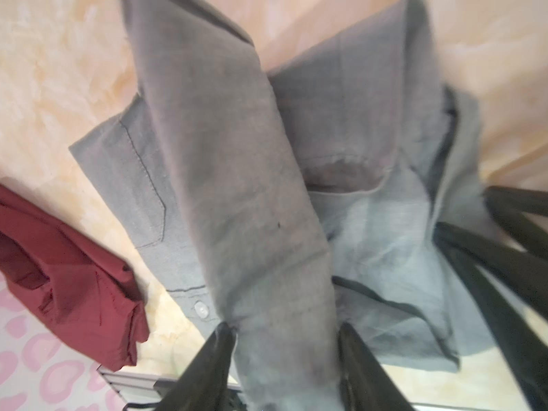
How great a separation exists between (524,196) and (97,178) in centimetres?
24.0

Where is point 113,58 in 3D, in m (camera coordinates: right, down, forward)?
(-0.126, -0.108, 0.185)

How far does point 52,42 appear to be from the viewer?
0.662 ft

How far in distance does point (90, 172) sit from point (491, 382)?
12.99 inches

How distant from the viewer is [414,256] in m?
0.127

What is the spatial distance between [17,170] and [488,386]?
553 millimetres

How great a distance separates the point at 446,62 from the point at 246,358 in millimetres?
158

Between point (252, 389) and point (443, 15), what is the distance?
0.581ft

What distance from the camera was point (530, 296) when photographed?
0.251 feet

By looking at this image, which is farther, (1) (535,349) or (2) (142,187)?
(2) (142,187)

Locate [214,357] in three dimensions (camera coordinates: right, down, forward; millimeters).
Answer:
(-19, 46, 75)

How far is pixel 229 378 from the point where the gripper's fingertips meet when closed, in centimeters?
31.5

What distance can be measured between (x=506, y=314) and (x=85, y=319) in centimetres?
46.6

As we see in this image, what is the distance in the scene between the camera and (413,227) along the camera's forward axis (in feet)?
0.395

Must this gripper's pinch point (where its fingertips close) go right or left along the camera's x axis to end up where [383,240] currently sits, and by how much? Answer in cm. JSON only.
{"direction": "right", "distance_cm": 6.2}

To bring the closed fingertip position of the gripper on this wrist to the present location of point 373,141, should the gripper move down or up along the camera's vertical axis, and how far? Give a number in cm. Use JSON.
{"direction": "up", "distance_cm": 7.8}

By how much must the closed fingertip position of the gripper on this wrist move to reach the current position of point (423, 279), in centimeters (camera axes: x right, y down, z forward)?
(8.6, -1.0, 3.9)

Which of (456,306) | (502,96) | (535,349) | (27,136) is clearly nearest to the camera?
(535,349)

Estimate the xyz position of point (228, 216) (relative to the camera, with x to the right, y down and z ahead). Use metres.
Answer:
(-0.018, 0.004, 0.091)

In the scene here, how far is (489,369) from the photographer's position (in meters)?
0.171

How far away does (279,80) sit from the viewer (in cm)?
11.5

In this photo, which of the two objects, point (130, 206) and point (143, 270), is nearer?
point (130, 206)

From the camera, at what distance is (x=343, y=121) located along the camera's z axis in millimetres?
108

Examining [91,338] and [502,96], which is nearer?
[502,96]

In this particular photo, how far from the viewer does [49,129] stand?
253mm

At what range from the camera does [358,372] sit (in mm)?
68

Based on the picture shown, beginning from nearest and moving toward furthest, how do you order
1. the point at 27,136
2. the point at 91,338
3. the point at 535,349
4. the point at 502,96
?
the point at 535,349, the point at 502,96, the point at 27,136, the point at 91,338
